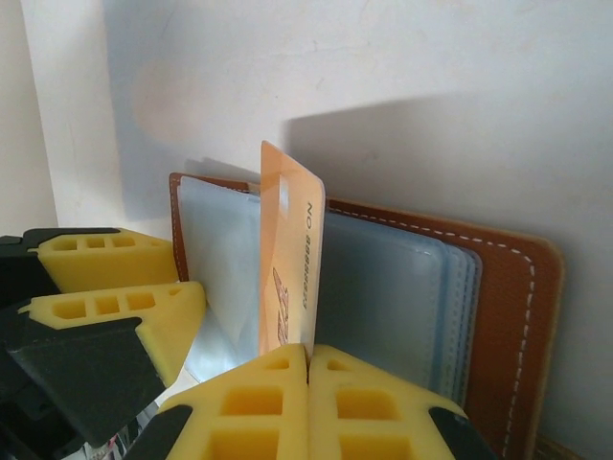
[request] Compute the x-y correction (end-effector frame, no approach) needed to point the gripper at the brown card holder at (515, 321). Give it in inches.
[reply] Right by 1.6 in, up by 0.9 in
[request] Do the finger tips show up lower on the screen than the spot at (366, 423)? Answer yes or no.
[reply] No
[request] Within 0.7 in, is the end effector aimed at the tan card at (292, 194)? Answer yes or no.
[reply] No
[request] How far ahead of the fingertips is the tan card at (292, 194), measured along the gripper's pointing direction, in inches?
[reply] 0.5 in
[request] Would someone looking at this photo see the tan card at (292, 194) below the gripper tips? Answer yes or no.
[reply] No
